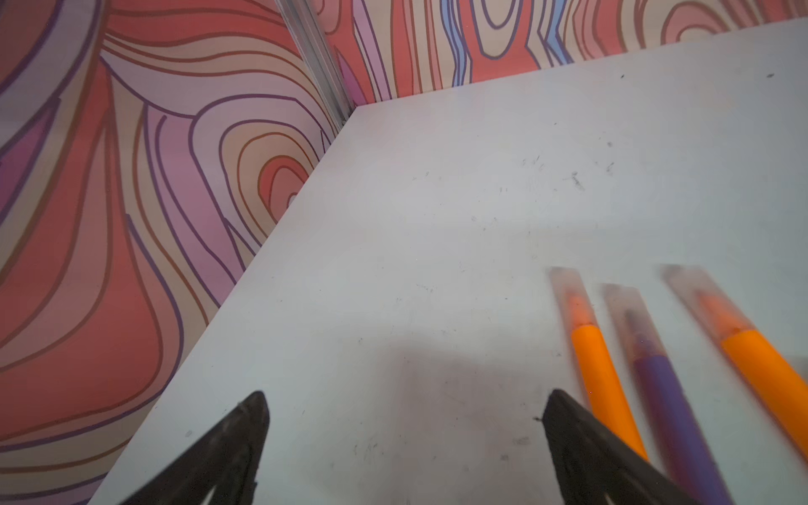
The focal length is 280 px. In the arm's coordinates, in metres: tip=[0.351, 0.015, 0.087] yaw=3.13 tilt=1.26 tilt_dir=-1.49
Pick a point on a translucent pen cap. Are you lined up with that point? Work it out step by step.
Translucent pen cap: at (568, 297)
Where the gripper would land if lowered straight down: (444, 459)
Error right in the image ≈ 0.085 m
Error up in the image ≈ 0.070 m
Image right, in the arm's axes = (cos(yaw), sin(yaw)) = (cos(3.13), sin(3.13)) = (-1.000, 0.012)
Image up, in the arm's axes = (-sin(yaw), cos(yaw)) = (-0.012, -1.000)
Move = error right × image right + error up × image up = 0.085 × (-1.000, 0.012) + 0.070 × (-0.012, -1.000) = (-0.086, -0.069) m
Goal = tip + move = (0.351, 0.015) + (-0.086, -0.069) = (0.265, -0.054) m
Distance to move = √((-0.086)² + (-0.069)²) = 0.110 m
Lined up (within 0.02 m)? 0.110 ≥ 0.02, so no
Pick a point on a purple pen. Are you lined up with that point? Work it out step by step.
Purple pen: at (664, 394)
Where the gripper would land if lowered straight down: (444, 459)
Error right in the image ≈ 0.105 m
Error up in the image ≈ 0.014 m
Image right, in the arm's axes = (cos(yaw), sin(yaw)) = (cos(3.13), sin(3.13)) = (-1.000, 0.012)
Image up, in the arm's axes = (-sin(yaw), cos(yaw)) = (-0.012, -1.000)
Move = error right × image right + error up × image up = 0.105 × (-1.000, 0.012) + 0.014 × (-0.012, -1.000) = (-0.105, -0.013) m
Goal = tip + move = (0.351, 0.015) + (-0.105, -0.013) = (0.246, 0.002) m
Distance to move = √((-0.105)² + (-0.013)²) = 0.106 m
Lined up (within 0.02 m)? 0.106 ≥ 0.02, so no
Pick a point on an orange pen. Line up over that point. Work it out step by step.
Orange pen: at (603, 380)
Where the gripper would land if lowered straight down: (444, 459)
Error right in the image ≈ 0.082 m
Error up in the image ≈ 0.022 m
Image right, in the arm's axes = (cos(yaw), sin(yaw)) = (cos(3.13), sin(3.13)) = (-1.000, 0.012)
Image up, in the arm's axes = (-sin(yaw), cos(yaw)) = (-0.012, -1.000)
Move = error right × image right + error up × image up = 0.082 × (-1.000, 0.012) + 0.022 × (-0.012, -1.000) = (-0.082, -0.021) m
Goal = tip + move = (0.351, 0.015) + (-0.082, -0.021) = (0.269, -0.006) m
Distance to move = √((-0.082)² + (-0.021)²) = 0.085 m
Lined up before the move (within 0.02 m)? 0.085 ≥ 0.02, so no
